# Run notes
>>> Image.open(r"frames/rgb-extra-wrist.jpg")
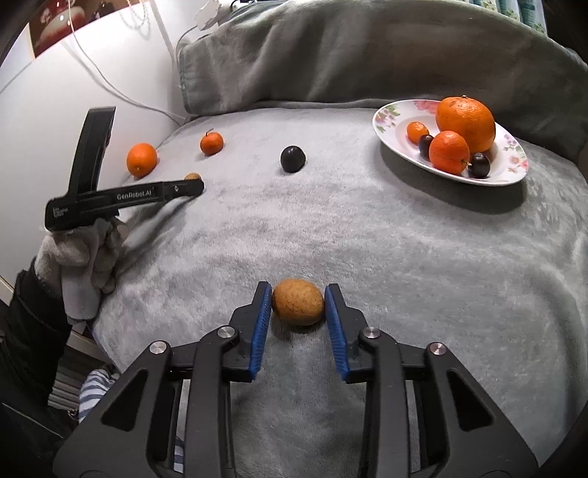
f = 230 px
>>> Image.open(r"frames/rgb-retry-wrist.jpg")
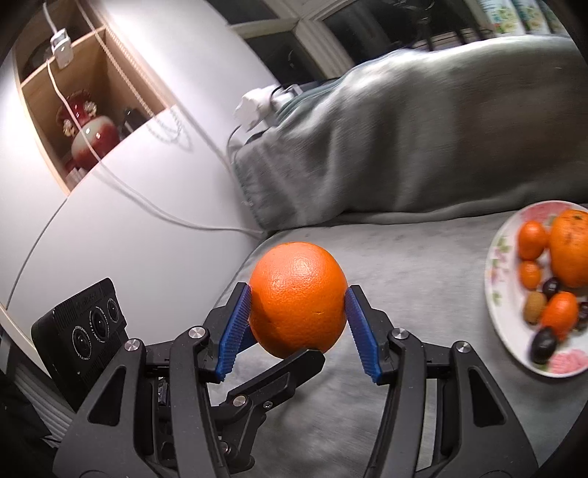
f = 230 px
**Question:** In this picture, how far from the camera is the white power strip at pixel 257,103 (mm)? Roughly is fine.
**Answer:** 310

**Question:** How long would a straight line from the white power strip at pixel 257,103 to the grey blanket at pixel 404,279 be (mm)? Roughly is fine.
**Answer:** 324

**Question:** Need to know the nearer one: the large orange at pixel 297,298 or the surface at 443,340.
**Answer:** large orange at pixel 297,298

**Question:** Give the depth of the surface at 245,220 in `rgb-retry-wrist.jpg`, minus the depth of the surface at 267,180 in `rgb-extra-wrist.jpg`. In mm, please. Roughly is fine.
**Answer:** 292

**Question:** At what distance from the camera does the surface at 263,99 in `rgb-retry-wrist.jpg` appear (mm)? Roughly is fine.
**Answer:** 314

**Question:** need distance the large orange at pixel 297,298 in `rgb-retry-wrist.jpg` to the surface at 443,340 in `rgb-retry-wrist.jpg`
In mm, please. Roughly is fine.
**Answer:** 153

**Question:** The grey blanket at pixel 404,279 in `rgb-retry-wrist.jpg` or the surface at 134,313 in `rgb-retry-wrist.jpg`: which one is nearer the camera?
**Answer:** grey blanket at pixel 404,279 in `rgb-retry-wrist.jpg`

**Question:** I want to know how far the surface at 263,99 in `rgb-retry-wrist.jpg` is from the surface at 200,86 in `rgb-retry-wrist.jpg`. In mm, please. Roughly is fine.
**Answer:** 251

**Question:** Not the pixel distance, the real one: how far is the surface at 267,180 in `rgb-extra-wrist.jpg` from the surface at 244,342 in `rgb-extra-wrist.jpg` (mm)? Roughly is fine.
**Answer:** 178

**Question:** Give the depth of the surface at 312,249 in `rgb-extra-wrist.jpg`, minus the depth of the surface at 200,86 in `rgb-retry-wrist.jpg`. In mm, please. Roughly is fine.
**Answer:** -270

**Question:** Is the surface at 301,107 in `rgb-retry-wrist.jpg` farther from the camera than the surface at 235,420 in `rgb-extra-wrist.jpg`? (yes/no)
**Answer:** yes

